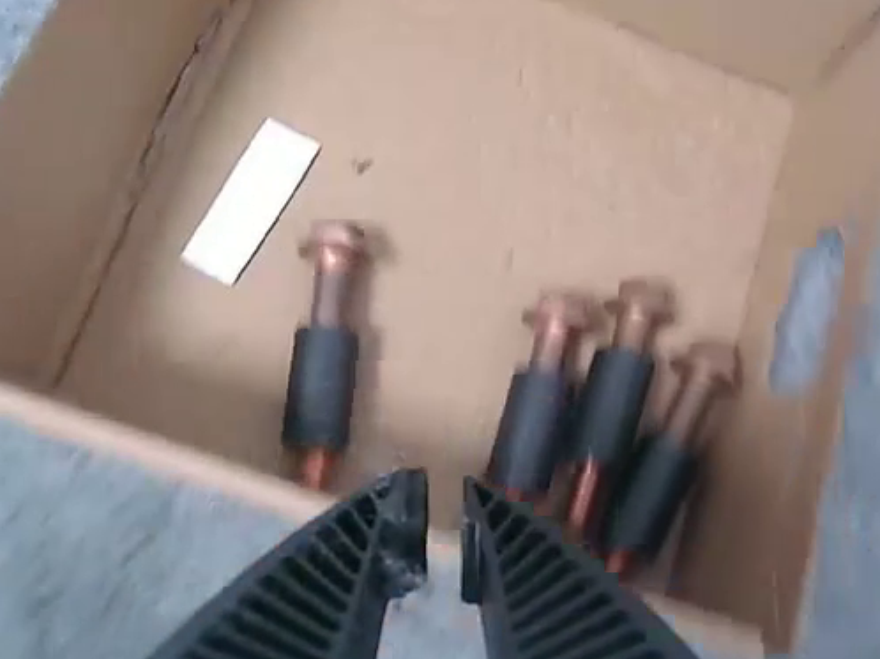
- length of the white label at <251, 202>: 5.1 cm
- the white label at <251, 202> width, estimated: 1.9 cm
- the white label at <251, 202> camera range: 24.0 cm
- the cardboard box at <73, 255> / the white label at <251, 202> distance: 5.2 cm
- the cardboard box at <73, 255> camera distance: 21.3 cm
